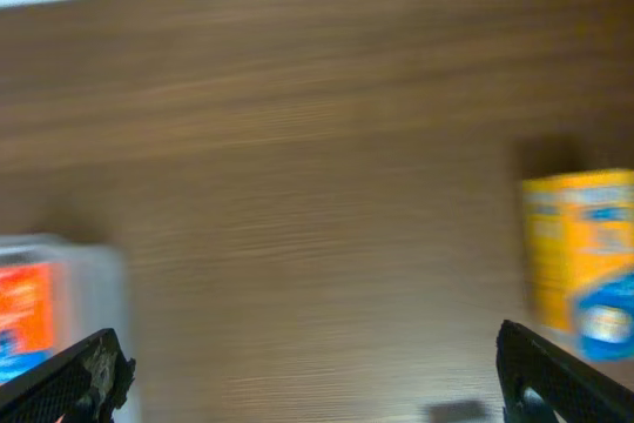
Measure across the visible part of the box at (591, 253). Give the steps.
Real span ~ 14.1 cm
Endpoints: (584, 173), (601, 360)
Span in the image = sqrt((601 - 584)**2 + (360 - 173)**2) = 188 px
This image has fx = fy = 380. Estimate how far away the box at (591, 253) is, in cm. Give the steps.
Distance from the camera = focal length * real span / span in the image = 380 * 14.1 / 188 = 28.5 cm
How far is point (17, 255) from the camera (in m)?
0.315
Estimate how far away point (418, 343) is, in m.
0.327
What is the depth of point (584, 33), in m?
0.331
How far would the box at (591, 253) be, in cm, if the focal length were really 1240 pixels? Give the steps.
Distance from the camera = focal length * real span / span in the image = 1240 * 14.1 / 188 = 93.0 cm
